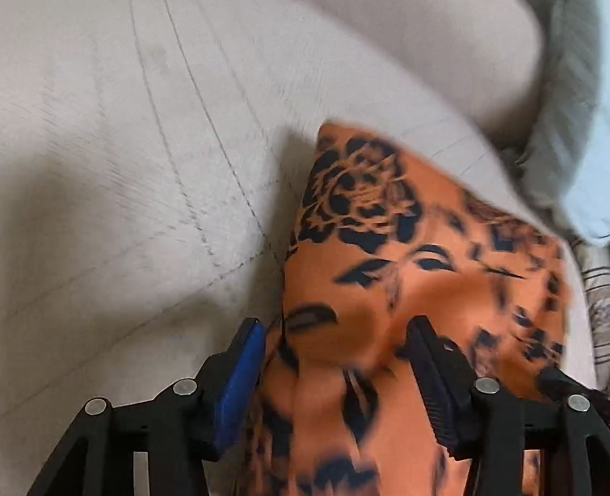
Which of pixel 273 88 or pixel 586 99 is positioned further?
pixel 586 99

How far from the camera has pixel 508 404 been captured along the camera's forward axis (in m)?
0.059

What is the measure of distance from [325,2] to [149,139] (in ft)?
0.967

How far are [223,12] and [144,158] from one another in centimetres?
16.8

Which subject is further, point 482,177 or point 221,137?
point 482,177

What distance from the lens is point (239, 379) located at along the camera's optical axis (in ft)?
0.282

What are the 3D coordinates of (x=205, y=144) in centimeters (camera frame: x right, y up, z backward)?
(-5.6, 5.6, -16.8)

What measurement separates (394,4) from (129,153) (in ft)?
1.131

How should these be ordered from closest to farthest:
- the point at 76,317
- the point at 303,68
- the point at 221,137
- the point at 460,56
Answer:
the point at 76,317, the point at 221,137, the point at 303,68, the point at 460,56

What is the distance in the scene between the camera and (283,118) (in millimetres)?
206

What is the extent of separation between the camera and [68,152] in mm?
124

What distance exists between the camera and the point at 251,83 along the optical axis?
20.3 centimetres

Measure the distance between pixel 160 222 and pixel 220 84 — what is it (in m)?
0.105

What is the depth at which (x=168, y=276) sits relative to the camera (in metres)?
0.135

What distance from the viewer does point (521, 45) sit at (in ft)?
1.033

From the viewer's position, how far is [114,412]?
0.222 ft

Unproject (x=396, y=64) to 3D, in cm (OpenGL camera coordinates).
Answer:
(11.3, 23.3, -35.3)
